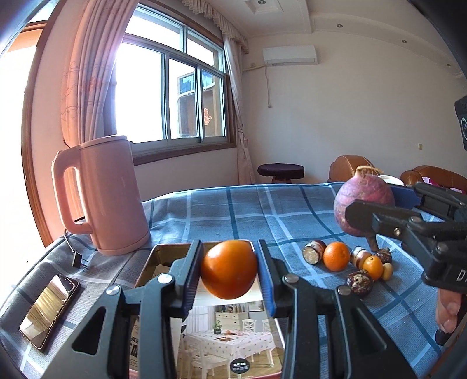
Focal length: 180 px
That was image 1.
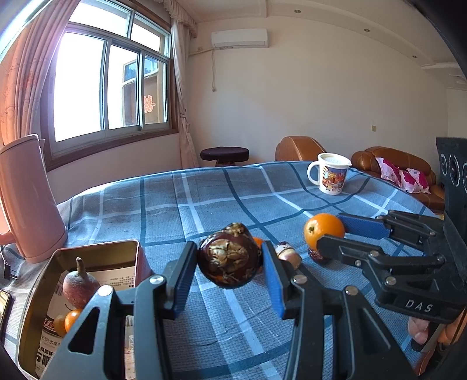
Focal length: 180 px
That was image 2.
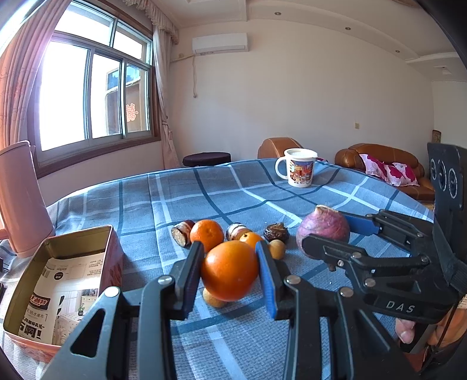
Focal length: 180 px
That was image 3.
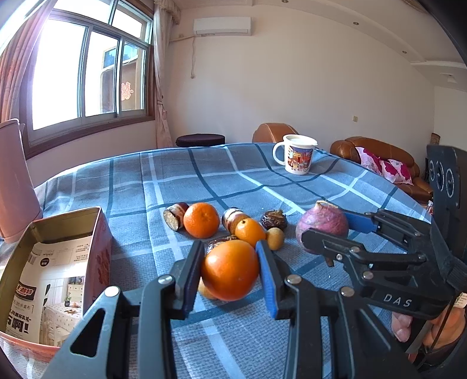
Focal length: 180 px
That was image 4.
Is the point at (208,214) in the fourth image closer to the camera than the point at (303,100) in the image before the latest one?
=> Yes.
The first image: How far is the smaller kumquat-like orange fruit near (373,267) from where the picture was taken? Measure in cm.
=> 17.9
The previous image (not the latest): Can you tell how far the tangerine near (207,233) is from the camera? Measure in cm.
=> 23.2
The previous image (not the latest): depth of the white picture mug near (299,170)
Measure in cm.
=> 48.0
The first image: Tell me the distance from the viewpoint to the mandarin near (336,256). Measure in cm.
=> 21.9
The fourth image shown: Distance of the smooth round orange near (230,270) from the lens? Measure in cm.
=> 8.9
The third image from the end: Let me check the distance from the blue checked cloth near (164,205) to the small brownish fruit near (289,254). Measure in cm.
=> 26.6
